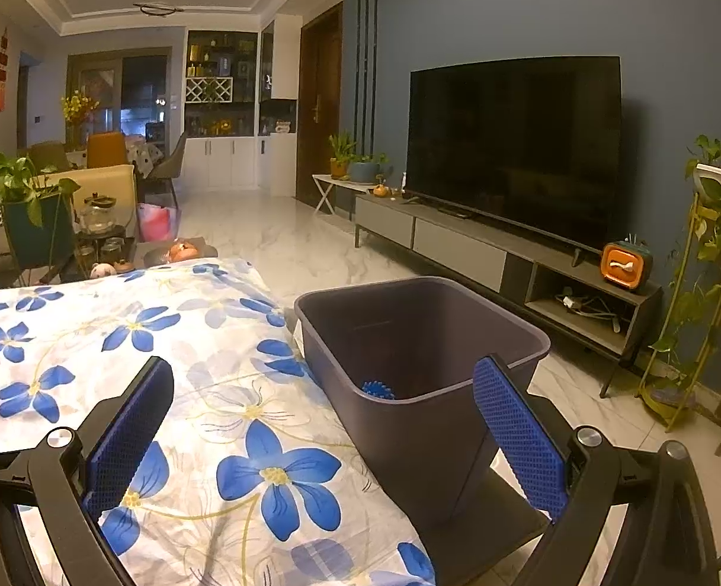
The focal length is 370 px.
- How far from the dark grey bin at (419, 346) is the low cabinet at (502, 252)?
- About 1.13 m apart.
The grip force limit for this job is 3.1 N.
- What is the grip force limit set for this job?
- 3.1 N
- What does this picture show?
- A living room seen from a gripper, with a dark open bin beside a surface covered in flowered cloth, a TV on a low stand, and a dining area behind.
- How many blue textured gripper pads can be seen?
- Two
